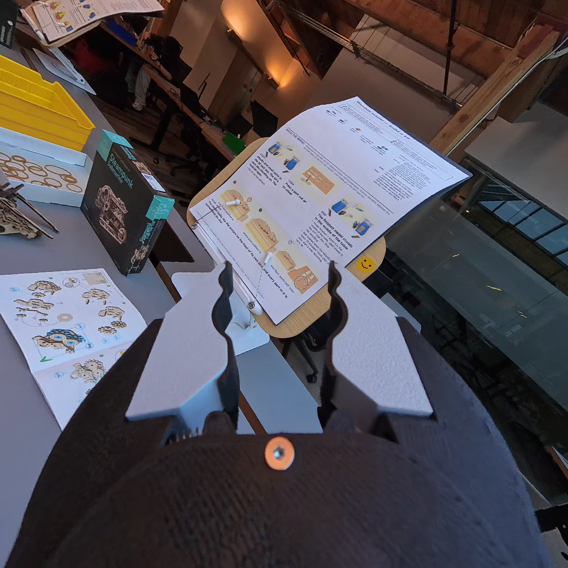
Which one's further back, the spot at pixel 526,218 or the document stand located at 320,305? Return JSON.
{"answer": "spot at pixel 526,218"}
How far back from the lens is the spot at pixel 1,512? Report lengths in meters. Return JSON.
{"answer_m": 0.201}
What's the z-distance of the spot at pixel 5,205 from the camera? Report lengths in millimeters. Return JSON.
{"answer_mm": 337}
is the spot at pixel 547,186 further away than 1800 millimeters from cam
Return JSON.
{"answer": true}
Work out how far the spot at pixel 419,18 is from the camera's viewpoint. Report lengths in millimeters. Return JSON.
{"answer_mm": 3305}
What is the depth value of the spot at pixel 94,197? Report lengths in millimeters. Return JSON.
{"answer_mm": 465}
